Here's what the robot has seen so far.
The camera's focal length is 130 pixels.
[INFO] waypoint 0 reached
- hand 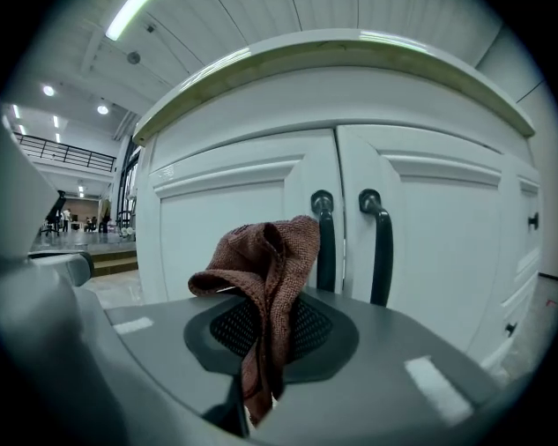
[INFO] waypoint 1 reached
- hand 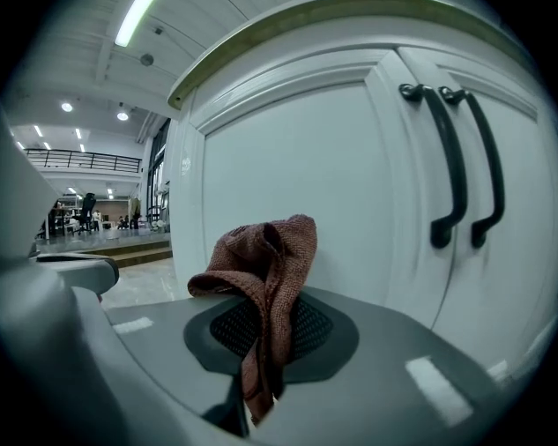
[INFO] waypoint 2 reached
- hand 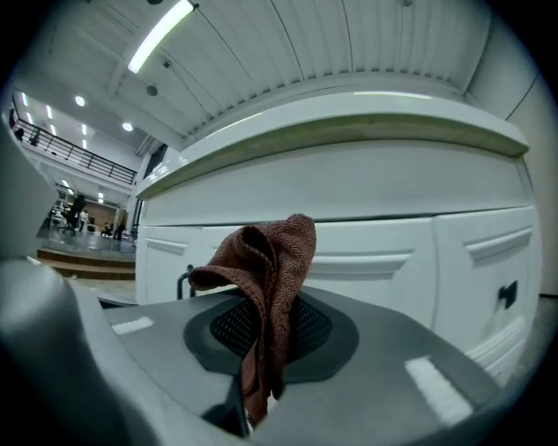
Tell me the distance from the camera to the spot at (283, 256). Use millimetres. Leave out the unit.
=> 83
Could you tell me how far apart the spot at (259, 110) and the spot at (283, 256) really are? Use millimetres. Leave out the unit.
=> 2412
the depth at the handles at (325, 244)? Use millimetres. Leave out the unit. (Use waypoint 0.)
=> 84
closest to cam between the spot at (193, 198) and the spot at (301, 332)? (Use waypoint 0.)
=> spot at (301, 332)
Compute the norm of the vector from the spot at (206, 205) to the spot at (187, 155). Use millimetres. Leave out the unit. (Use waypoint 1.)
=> 92
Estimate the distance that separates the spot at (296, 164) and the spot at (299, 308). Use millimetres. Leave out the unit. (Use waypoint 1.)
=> 105
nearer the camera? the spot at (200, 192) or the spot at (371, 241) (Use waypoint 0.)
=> spot at (371, 241)
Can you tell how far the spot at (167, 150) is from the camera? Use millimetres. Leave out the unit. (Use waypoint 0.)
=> 159
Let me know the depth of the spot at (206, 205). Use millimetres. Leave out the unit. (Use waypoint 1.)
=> 148
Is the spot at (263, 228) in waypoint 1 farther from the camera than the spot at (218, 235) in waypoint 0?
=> no
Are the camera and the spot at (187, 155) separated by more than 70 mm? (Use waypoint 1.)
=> yes
